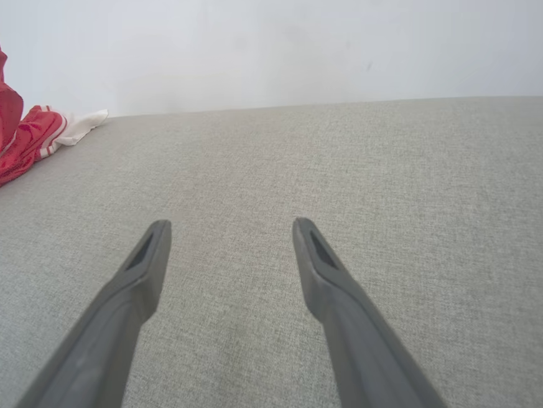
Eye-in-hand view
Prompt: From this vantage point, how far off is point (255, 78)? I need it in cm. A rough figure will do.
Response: 58

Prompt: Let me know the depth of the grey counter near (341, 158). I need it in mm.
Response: 268

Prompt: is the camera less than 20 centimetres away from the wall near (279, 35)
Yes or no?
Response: No.

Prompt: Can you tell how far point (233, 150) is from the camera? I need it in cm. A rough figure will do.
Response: 31

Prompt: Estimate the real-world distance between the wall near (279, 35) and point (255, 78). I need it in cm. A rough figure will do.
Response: 8

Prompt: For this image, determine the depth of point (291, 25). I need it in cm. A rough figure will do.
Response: 51

